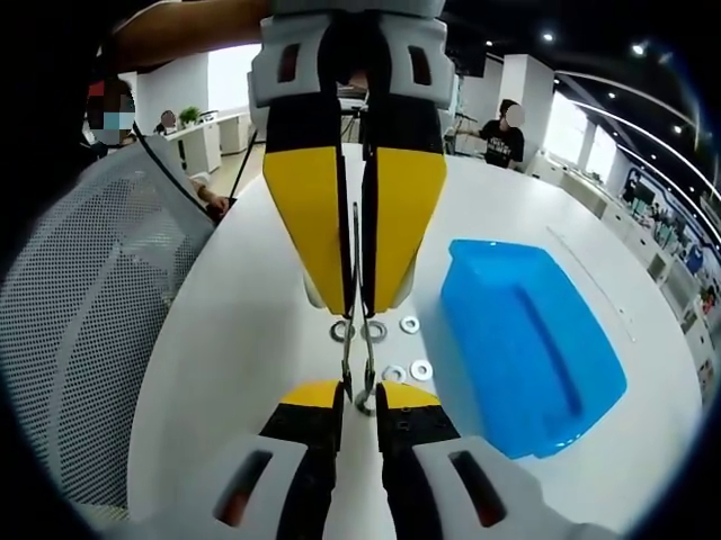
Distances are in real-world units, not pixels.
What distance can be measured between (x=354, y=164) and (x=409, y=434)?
20.07 inches

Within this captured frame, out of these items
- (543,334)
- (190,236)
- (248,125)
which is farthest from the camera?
(248,125)

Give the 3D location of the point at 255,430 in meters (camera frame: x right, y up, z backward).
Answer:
(-0.064, -0.092, -0.109)

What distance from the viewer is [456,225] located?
0.31m

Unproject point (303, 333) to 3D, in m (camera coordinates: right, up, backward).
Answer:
(-0.043, -0.043, -0.166)

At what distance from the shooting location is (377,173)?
0.06 m

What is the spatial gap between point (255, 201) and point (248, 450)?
0.34 metres

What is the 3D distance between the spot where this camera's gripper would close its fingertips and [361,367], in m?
0.03

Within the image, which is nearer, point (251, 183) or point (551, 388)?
point (551, 388)

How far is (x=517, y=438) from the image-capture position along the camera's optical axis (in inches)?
3.34

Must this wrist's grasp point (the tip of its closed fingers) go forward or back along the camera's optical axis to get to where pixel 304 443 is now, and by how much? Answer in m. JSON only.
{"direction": "back", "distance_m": 0.069}

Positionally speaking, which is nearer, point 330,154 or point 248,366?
point 330,154

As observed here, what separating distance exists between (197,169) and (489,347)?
3711 millimetres

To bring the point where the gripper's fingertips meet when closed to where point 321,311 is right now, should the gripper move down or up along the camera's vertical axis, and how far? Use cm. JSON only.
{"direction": "up", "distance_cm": 3.3}

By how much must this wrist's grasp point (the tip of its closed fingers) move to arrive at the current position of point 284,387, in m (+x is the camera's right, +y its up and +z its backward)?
(-0.054, -0.010, -0.008)

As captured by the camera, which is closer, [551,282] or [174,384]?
[174,384]

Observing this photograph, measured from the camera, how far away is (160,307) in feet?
0.57

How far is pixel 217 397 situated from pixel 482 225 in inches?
14.78

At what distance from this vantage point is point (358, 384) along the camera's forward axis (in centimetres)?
14.1

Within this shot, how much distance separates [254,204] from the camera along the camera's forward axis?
31.3 cm

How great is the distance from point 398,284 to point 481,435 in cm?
13.1

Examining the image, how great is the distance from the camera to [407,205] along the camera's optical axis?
61 millimetres

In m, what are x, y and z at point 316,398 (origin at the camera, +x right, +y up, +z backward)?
(-0.019, -0.050, -0.085)

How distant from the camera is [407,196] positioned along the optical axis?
0.199 ft

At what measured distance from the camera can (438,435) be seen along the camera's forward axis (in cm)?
6.2

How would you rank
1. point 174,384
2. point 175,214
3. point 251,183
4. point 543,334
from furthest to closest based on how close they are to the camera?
point 251,183 > point 175,214 > point 543,334 > point 174,384

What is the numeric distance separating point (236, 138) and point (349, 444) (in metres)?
4.31
